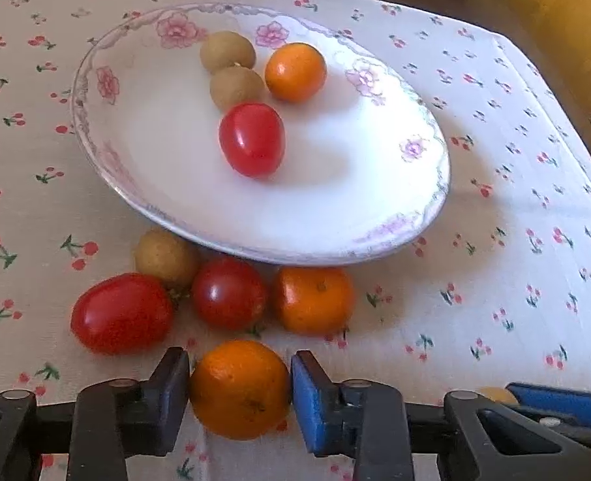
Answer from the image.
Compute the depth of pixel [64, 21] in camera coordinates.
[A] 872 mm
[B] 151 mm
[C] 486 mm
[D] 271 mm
D

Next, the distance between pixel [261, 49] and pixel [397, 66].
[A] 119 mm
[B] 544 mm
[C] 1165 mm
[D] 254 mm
A

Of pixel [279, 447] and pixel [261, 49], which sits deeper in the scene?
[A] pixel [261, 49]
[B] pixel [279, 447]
A

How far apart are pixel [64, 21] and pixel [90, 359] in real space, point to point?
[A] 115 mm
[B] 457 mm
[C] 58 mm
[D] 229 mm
D

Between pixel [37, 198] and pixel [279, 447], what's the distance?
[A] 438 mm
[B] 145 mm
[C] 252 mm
B

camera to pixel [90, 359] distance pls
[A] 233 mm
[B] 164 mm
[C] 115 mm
B

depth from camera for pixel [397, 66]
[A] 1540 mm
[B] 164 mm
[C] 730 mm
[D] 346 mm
D

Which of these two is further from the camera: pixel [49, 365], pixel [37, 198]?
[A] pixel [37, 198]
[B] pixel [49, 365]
A

